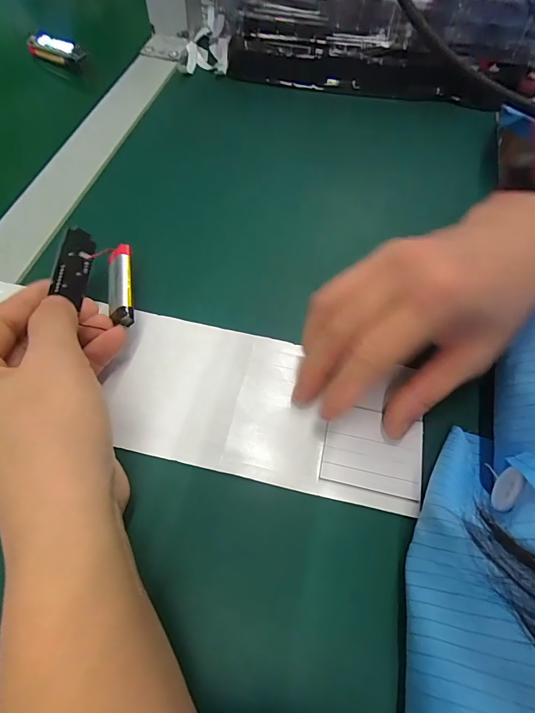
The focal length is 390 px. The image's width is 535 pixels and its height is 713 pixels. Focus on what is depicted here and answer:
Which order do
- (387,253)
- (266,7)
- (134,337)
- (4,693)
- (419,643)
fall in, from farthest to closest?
(266,7) → (134,337) → (387,253) → (419,643) → (4,693)

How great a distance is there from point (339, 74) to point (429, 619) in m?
0.41

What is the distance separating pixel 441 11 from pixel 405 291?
316mm

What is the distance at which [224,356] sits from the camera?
0.727 ft

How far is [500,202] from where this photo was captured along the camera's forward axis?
0.690ft

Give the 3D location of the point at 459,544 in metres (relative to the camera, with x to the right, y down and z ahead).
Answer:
(0.067, 0.066, 0.137)

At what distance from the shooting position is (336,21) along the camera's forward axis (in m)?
0.34

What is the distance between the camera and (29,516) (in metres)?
0.13

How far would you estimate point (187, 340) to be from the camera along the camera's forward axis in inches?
8.85

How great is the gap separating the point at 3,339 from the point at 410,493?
0.661 ft

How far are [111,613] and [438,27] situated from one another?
0.46 meters

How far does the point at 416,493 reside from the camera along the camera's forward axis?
18.9 centimetres

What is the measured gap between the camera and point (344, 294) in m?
0.18

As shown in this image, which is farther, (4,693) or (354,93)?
(354,93)

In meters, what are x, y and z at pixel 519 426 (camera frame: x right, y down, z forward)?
(0.109, 0.030, 0.169)

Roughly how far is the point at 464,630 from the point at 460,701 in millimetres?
20

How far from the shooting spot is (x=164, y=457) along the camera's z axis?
19.3 centimetres

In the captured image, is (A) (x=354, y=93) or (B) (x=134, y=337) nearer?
(B) (x=134, y=337)

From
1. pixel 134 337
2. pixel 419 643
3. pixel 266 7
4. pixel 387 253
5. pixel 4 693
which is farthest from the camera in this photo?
pixel 266 7

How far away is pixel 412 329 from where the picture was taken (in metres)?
0.16

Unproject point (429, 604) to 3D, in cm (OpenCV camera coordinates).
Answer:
(6.1, 9.3, 14.7)

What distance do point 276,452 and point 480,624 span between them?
0.342 feet

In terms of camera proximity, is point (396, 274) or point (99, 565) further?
point (396, 274)
